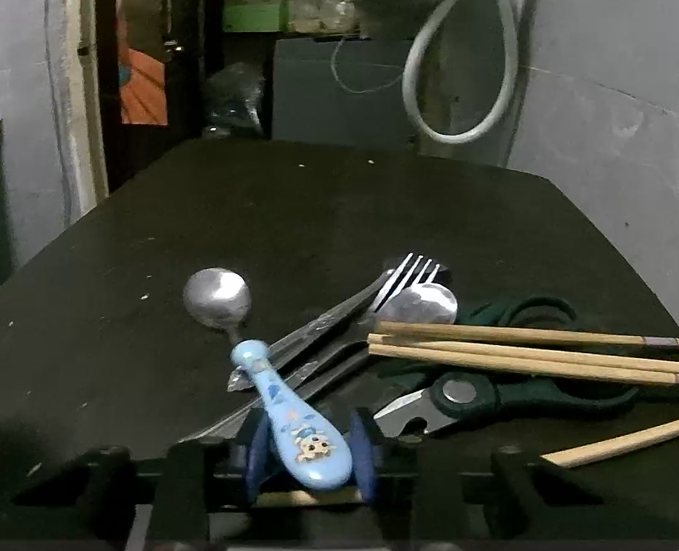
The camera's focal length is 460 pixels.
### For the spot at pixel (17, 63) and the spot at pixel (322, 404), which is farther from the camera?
The spot at pixel (17, 63) lies farther out.

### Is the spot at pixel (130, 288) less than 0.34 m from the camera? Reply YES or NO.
YES

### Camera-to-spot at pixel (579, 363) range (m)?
Roughly 0.190 m.

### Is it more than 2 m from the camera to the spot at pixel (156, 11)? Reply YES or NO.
NO

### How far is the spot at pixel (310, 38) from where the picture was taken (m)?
Close to 1.035 m.

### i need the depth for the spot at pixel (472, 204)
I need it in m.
Roughly 0.423 m.

